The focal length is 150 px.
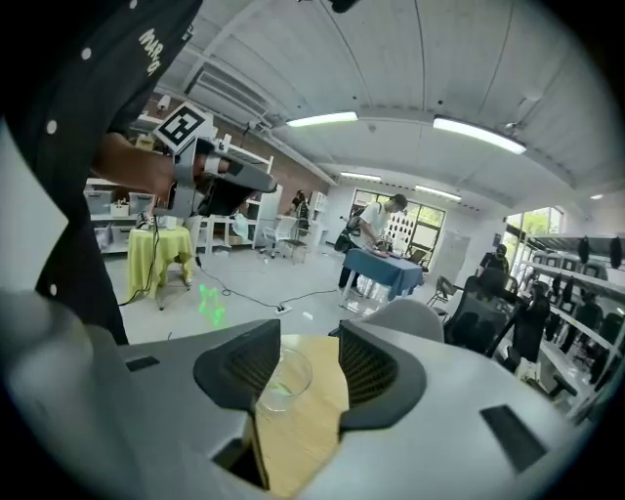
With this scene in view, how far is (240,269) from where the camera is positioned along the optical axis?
2.246 metres

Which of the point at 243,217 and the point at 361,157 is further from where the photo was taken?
the point at 361,157

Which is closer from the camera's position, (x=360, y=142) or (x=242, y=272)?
(x=242, y=272)

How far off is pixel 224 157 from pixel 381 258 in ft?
5.467

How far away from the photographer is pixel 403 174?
329.1 centimetres

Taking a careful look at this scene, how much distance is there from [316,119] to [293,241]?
2259 mm

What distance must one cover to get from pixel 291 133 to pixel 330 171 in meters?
2.314

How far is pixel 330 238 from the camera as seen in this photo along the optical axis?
20.238ft

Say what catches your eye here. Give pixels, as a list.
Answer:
- table (303, 430)
- cup (282, 376)

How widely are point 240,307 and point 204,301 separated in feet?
1.345

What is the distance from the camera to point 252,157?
98.19 inches

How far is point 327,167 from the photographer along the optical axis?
4.792m

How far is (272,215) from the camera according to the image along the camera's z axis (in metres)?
3.429

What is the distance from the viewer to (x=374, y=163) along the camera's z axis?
11.494ft

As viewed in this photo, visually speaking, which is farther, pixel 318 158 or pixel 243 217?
pixel 318 158

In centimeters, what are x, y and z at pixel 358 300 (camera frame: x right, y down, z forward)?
(76.4, 86.5, 223.1)

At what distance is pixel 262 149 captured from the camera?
10.530 ft

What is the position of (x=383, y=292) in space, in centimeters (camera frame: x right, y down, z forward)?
(146.2, 93.5, 275.5)
